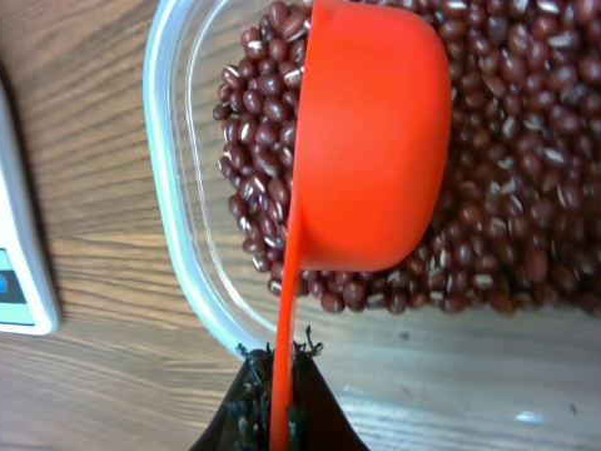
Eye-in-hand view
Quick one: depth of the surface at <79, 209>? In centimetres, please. approx. 24.1 cm
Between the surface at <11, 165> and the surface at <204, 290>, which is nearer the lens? the surface at <204, 290>
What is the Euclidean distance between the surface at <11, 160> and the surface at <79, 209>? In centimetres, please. approx. 5.1 cm
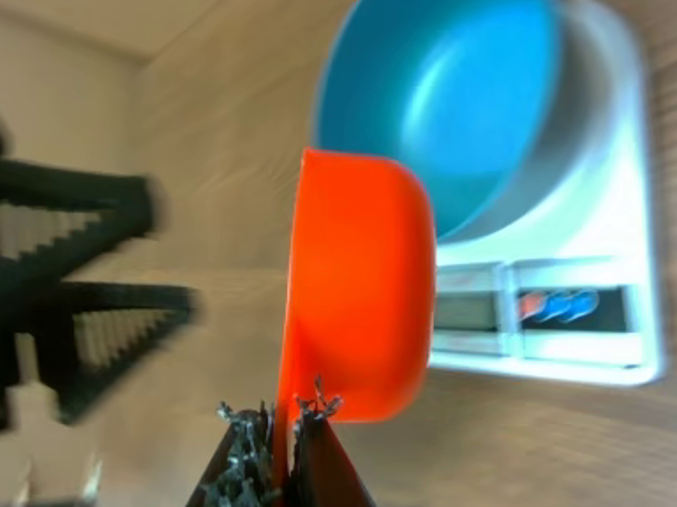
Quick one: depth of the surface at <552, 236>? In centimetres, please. approx. 31.5 cm
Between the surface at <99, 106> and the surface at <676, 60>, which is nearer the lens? the surface at <676, 60>
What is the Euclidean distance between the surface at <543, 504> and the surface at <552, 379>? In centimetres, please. approx. 6.9 cm
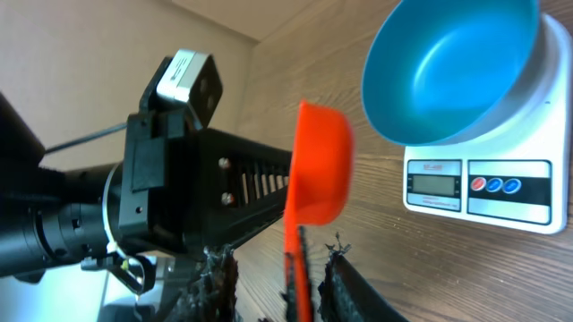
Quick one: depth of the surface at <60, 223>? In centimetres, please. approx. 14.7 cm
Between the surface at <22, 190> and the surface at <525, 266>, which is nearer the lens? the surface at <22, 190>
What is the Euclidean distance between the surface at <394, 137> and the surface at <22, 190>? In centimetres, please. approx. 28.9 cm
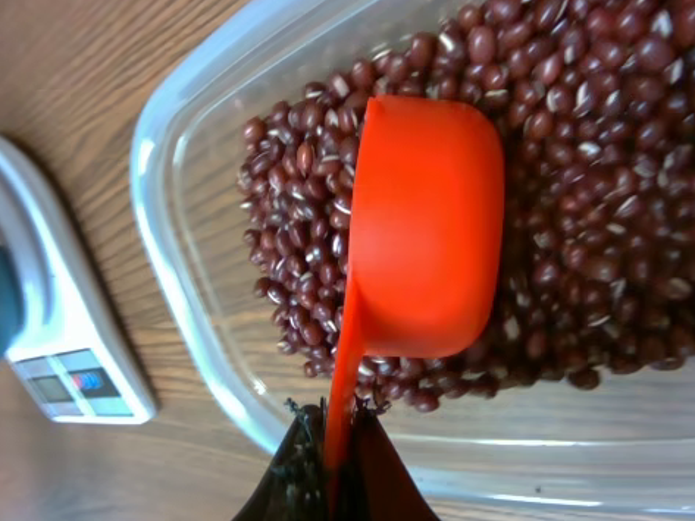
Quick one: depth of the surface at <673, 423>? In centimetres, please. approx. 14.9 cm
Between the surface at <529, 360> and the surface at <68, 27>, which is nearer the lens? the surface at <529, 360>
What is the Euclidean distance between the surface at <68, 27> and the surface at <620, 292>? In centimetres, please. approx. 28.1 cm
